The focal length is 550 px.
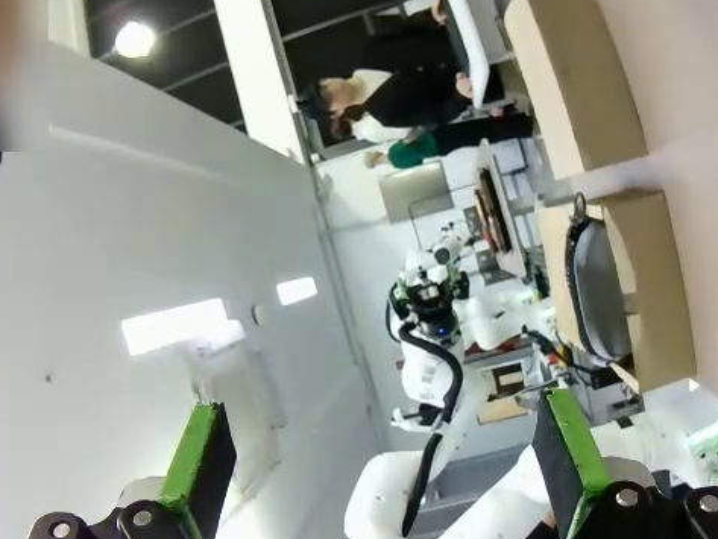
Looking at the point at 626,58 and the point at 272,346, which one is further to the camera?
the point at 272,346

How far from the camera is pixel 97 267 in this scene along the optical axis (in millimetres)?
2296

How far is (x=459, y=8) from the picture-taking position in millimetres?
1771

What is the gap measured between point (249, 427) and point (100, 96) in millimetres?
2074

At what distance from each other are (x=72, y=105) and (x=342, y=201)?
12.479ft

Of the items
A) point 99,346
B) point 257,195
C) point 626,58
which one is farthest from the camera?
point 257,195

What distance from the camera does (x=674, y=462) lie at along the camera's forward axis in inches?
31.54

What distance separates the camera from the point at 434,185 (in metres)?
5.770

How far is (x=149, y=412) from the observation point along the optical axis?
236.1 cm

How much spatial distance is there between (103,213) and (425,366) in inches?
76.68

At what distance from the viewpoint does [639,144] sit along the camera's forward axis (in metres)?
0.598

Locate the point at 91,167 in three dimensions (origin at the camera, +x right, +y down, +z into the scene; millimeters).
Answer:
(-1269, -484, 2408)

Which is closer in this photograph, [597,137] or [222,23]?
[597,137]

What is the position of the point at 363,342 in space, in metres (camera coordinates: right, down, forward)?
(0.050, 0.788, 5.982)

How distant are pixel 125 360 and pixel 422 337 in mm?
1721

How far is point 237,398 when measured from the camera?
3.182 metres

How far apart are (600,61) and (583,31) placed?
0.043 meters

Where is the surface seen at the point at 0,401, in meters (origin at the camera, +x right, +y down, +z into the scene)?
(-1.209, 0.449, 1.572)

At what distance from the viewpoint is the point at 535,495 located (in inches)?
33.13

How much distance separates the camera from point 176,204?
3126 mm

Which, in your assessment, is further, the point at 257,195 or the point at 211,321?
the point at 257,195

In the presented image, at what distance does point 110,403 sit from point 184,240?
1.227 meters

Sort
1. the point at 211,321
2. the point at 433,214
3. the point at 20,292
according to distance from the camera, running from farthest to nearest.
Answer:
the point at 433,214
the point at 211,321
the point at 20,292
